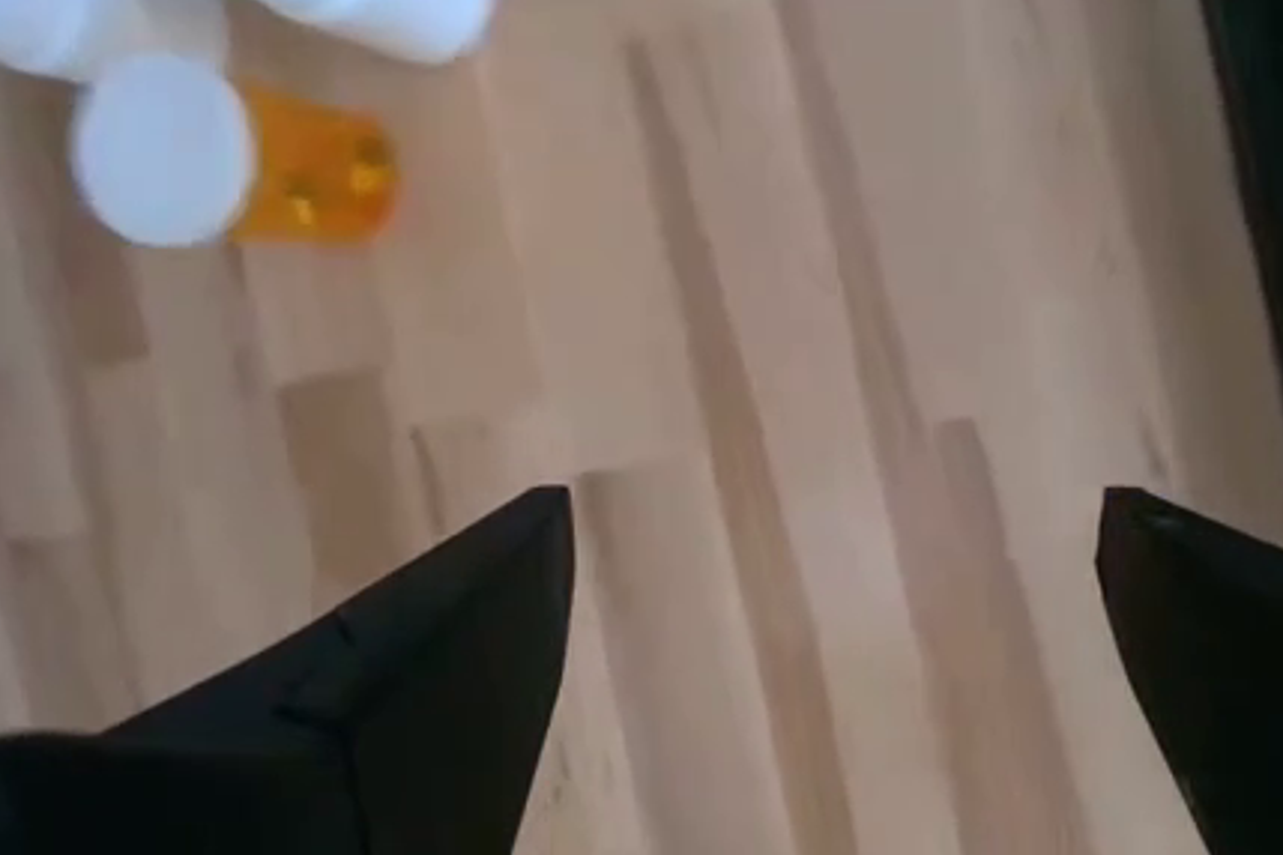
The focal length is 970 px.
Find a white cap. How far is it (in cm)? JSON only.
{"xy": [160, 130], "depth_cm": 22.1}
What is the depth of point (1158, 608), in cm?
9.2
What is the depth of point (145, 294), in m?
0.308
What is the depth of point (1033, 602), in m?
0.242
